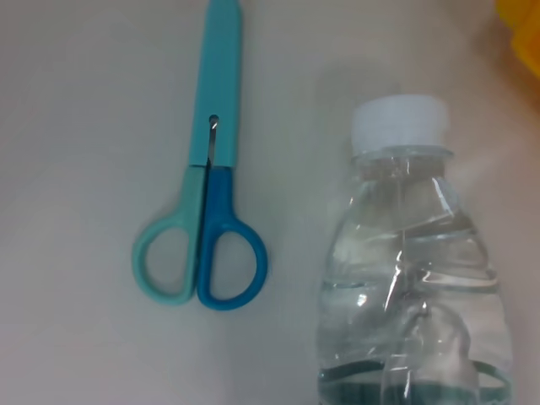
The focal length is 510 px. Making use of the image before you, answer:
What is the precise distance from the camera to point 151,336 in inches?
7.80

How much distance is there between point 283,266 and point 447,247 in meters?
0.06

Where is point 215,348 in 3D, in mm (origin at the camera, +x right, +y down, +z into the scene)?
(-23, 55, 196)

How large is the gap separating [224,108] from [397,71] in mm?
70

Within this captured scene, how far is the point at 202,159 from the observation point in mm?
199

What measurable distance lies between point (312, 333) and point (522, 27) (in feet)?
0.42

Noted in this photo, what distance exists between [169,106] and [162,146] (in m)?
0.02

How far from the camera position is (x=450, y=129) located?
19.9cm

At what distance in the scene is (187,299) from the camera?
0.641ft

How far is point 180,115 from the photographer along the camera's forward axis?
0.676ft

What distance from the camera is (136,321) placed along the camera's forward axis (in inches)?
7.83

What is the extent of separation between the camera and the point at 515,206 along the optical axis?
0.20 meters

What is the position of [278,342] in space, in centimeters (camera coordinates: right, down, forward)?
(0.1, 5.3, 19.5)

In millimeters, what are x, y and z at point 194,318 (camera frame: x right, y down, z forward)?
(-31, 44, 198)

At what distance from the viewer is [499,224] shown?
0.20m

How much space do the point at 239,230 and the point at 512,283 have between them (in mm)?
104

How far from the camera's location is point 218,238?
19.9 centimetres

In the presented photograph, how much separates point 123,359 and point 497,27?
19.4 cm
